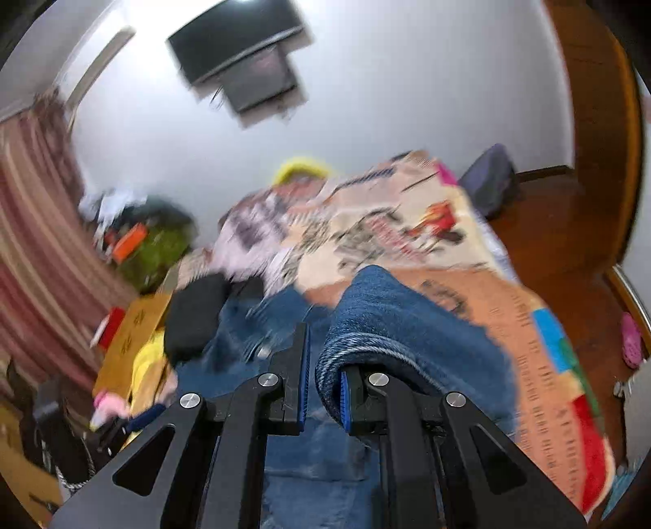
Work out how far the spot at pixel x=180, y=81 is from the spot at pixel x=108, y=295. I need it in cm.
About 157.7 centimeters.

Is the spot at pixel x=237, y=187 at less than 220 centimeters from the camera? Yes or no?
Yes

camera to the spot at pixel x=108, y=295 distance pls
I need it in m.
The spot at pixel x=108, y=295 sits about 1.386 meters away.

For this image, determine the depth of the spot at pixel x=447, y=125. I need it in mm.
Roughly 1187 millimeters.

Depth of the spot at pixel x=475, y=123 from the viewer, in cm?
About 113.6 centimeters.

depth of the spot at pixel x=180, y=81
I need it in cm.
104.9 centimeters.

